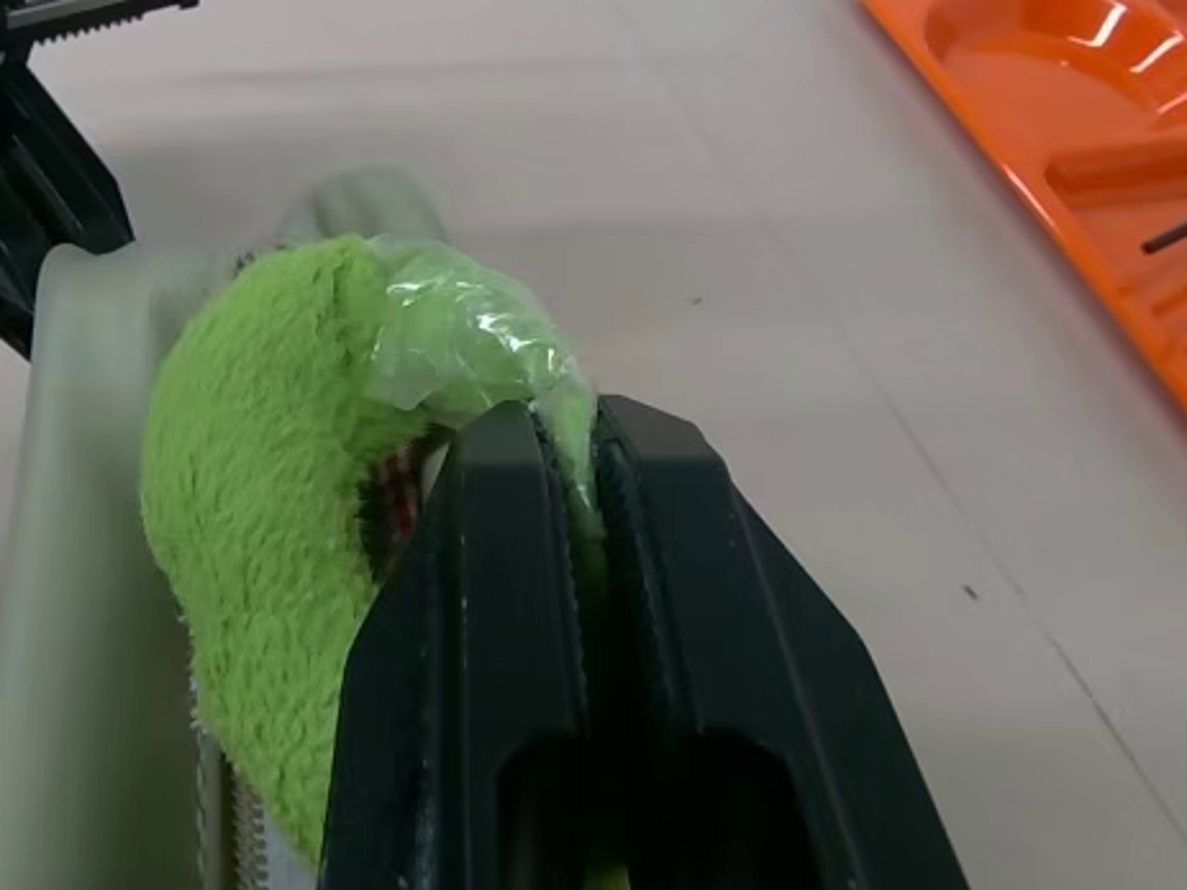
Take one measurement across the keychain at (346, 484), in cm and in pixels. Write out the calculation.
Actual size ≈ 5.1 cm
Edges: (193, 665), (519, 283)
Apparent size = sqrt((519 - 193)^2 + (665 - 283)^2) = 502 px
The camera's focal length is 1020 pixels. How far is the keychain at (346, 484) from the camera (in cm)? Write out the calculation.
Depth = focal length * actual size / apparent size = 1020 * 5.1 / 502 = 10.4 cm
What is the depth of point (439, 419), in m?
0.106
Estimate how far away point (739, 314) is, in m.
0.341
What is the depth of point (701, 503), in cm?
7.2
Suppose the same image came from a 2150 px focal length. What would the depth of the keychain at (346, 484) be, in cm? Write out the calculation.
Depth = focal length * actual size / apparent size = 2150 * 5.1 / 502 = 21.8 cm
